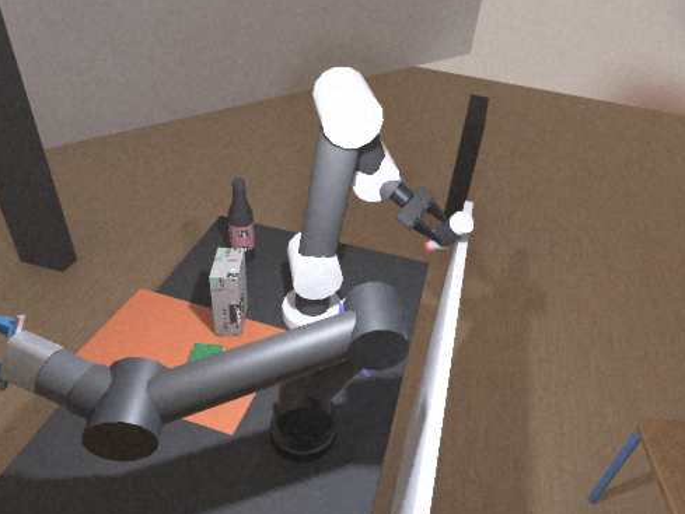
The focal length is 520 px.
Prompt: Let me know the depth of pixel (369, 238).
Response: roughly 288 centimeters

Prompt: Quick one: depth of the box located at (229, 292)?
Response: roughly 108 centimeters

Prompt: If I'm looking through this camera, how far away is the bottle located at (241, 220)?
Response: roughly 127 centimeters

Prompt: Looking at this photo, what's the depth of pixel (388, 165)?
Response: roughly 108 centimeters

Prompt: Is it more than 200 centimeters from the camera to pixel (254, 322)?
Response: nope

Prompt: distance camera pixel (20, 289)
Response: roughly 243 centimeters

